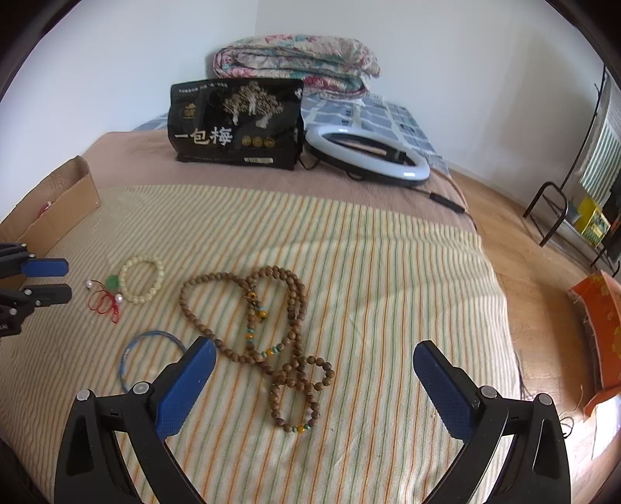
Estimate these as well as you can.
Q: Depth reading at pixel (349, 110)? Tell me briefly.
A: I'd estimate 30.0 inches.
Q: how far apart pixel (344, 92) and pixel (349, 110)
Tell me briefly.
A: Just about 7.1 inches.
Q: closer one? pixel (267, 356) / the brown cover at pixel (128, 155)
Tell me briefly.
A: The nearer one is pixel (267, 356).
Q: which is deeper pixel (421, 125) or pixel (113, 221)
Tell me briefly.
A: Pixel (421, 125) is further.
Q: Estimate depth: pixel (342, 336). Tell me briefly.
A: It's roughly 7.6 inches from the lens.
